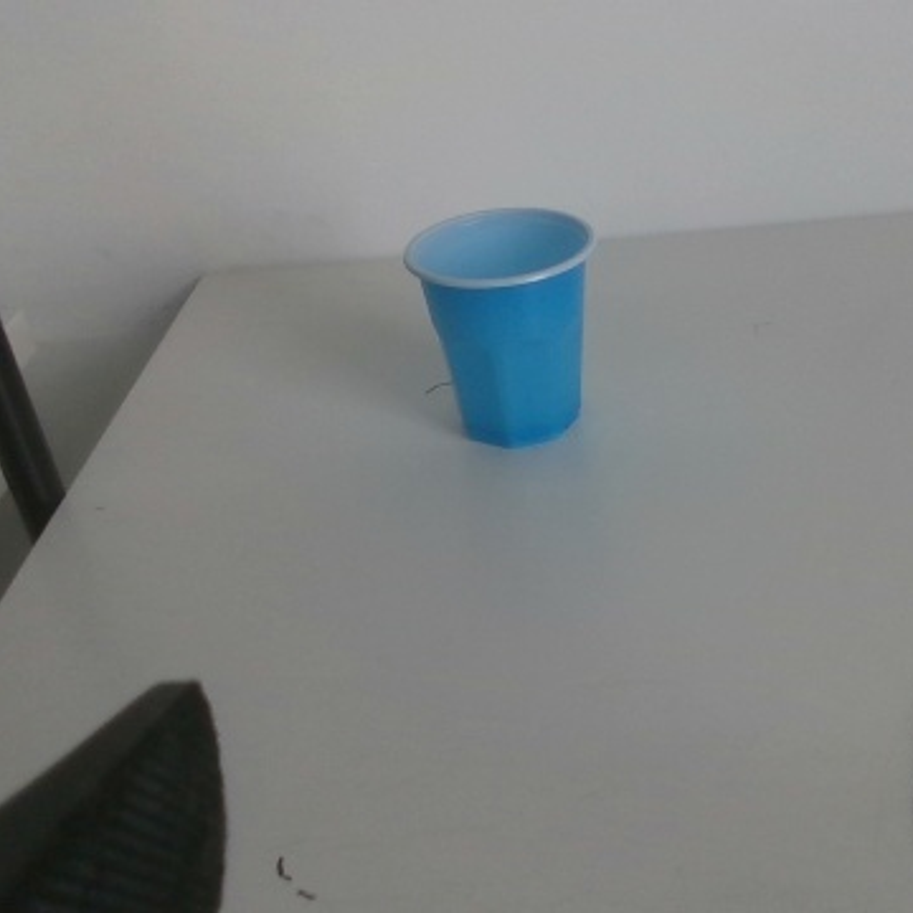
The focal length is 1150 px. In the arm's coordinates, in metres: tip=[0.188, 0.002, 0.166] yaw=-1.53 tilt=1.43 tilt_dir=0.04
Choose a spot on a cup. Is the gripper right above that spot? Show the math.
Cup: at (503, 323)
Going straight down, the gripper lands: below the picture
Offset right in the picture ≈ -0.020 m
Offset up in the picture ≈ 0.296 m
Picture right, in the arm's axes = (cos(yaw), sin(yaw)) = (cos(-1.53), sin(-1.53)) = (0.041, -0.999)
Picture up, in the arm's axes = (-sin(yaw), cos(yaw)) = (0.999, 0.041)
Move = offset right × picture right + offset up × picture up = -0.020 × (0.041, -0.999) + 0.296 × (0.999, 0.041) = (0.295, 0.032) m
Goal = tip + move = (0.188, 0.002) + (0.295, 0.032) = (0.483, 0.034) m
Distance to move = √(0.295² + 0.032²) = 0.297 m
Lined up (within 0.02 m)? 0.297 ≥ 0.02, so no
